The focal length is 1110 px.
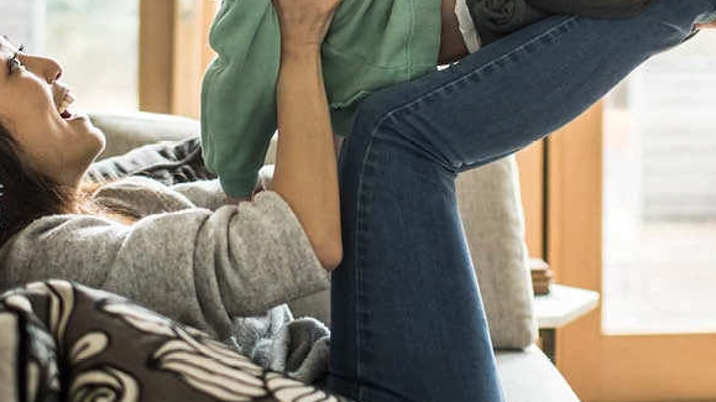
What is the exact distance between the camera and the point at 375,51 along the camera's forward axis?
4.33 feet

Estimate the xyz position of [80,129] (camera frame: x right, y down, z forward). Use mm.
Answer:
(-336, -88, 1354)

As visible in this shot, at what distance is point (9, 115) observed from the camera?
1284mm

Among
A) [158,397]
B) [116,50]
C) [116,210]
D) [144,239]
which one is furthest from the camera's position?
[116,50]

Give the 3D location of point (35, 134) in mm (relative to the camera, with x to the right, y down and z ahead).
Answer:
(-376, -79, 1300)

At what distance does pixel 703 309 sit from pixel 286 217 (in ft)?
7.57

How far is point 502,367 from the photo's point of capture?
1682 millimetres

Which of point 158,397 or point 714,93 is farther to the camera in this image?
point 714,93

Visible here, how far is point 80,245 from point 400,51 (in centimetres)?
43

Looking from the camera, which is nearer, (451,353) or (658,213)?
(451,353)

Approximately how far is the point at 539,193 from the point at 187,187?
5.04 ft

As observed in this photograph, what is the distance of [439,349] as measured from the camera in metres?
1.16

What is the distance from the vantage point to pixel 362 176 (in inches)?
46.5

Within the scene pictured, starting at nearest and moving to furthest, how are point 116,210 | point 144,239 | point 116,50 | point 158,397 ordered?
point 158,397, point 144,239, point 116,210, point 116,50

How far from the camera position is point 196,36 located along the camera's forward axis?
293cm

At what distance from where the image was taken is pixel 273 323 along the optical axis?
1408 mm

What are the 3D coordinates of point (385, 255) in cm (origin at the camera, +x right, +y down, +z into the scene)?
(3, 6, 117)

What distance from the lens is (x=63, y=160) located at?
133 cm

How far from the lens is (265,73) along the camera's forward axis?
1.27m

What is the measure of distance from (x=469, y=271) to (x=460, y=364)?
0.10m

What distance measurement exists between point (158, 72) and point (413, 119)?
6.13 ft

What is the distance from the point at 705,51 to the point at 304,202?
2239 mm

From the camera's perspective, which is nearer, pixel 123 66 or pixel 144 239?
pixel 144 239
